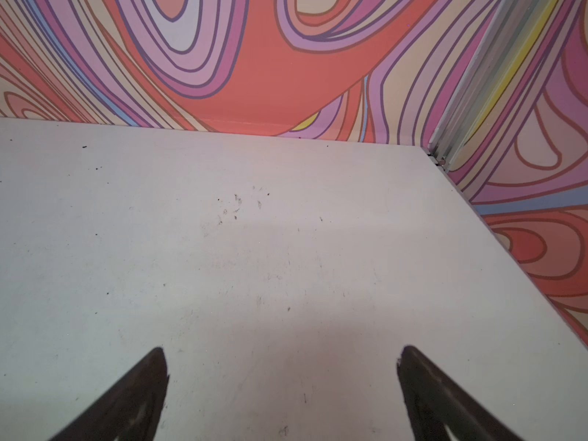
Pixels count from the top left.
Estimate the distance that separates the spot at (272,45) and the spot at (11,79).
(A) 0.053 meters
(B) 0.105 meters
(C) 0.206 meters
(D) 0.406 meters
D
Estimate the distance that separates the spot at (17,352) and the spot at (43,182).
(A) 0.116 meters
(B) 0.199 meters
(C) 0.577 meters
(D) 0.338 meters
B
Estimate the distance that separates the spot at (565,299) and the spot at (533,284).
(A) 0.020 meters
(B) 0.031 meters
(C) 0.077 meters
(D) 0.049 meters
C
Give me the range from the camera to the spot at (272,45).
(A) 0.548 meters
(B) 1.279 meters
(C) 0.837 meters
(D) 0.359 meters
D
